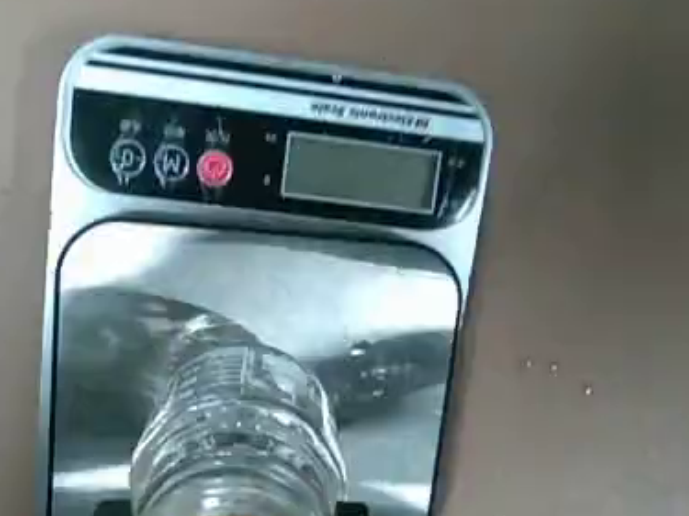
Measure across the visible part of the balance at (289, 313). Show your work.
Physical size ≈ 14.8 cm
Opposite edges: (46, 297), (464, 325)
Size in pixels = √((464 − 46)² + (325 − 297)²) = 419 px
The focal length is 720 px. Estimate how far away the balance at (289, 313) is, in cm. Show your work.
Depth = focal length × physical size ÷ size in pixels = 720 × 14.8 ÷ 419 = 25.4 cm
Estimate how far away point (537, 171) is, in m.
0.27
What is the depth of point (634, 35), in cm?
26.8
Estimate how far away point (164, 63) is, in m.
0.23
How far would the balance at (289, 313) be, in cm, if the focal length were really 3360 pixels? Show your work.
Depth = focal length × physical size ÷ size in pixels = 3360 × 14.8 ÷ 419 = 118.7 cm
